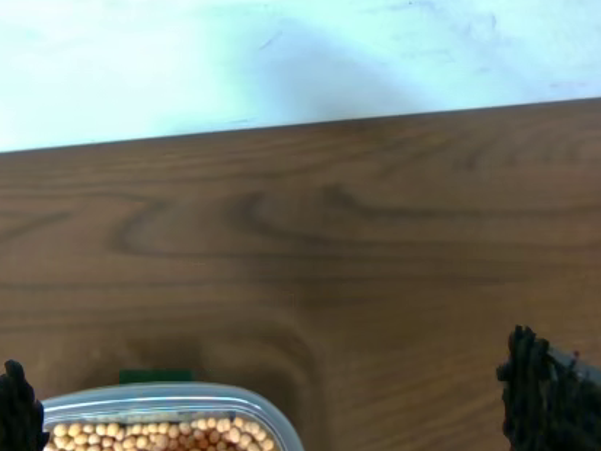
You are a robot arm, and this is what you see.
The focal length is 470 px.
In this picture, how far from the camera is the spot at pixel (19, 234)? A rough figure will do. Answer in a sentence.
From the lens, the spot at pixel (19, 234) is about 335 mm away.

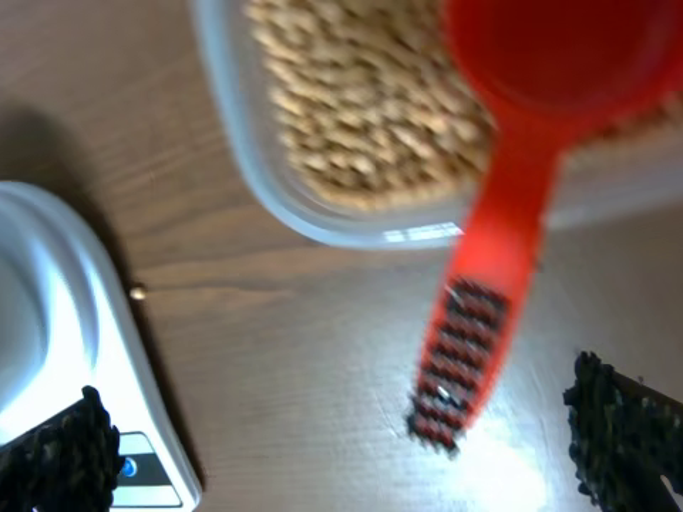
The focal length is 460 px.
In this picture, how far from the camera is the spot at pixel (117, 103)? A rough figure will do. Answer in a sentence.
From the lens, the spot at pixel (117, 103) is about 238 mm away.

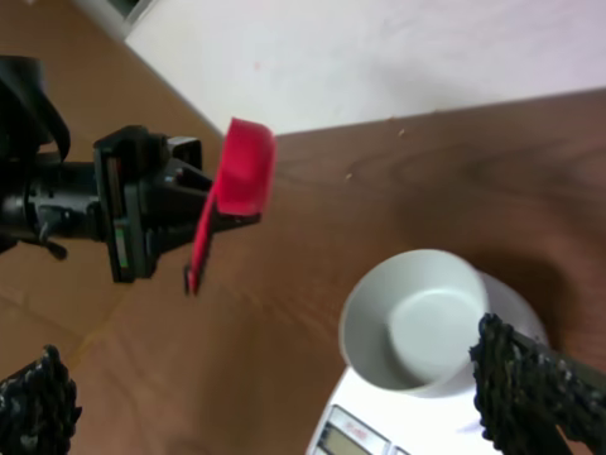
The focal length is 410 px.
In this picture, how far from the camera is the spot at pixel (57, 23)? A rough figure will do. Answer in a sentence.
From the lens, the spot at pixel (57, 23) is about 804 mm away.

